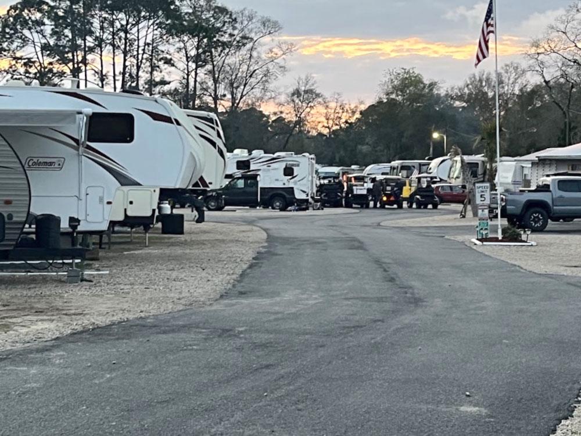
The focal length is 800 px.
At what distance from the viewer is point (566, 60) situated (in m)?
57.2

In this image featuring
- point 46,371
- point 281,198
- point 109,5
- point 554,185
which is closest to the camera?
point 46,371

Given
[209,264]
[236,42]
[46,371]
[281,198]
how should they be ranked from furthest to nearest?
[236,42]
[281,198]
[209,264]
[46,371]

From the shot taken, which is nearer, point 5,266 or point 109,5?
point 5,266

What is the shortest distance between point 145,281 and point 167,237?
351 inches

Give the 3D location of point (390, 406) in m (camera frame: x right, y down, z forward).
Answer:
(0.73, 1.37, 5.86)

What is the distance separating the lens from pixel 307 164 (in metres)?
38.7

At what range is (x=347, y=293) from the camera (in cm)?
1159

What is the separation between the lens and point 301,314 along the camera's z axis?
32.1 ft

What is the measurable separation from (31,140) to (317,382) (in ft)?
31.6

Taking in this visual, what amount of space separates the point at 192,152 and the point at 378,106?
2463 inches

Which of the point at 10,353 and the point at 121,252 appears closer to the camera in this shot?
the point at 10,353

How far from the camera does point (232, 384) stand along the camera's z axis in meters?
6.45

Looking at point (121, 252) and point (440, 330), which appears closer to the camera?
point (440, 330)

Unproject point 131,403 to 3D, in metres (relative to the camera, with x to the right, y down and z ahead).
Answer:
(-1.17, 1.36, 5.91)

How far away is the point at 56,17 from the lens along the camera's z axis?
4631 cm

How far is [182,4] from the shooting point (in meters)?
52.4

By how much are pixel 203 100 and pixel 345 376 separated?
51.5m

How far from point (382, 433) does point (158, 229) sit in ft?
66.5

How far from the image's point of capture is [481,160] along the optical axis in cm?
4159

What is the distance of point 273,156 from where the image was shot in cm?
3878

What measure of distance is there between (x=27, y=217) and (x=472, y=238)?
509 inches

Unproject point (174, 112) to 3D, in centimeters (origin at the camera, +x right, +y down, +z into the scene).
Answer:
(-256, -233, 1772)
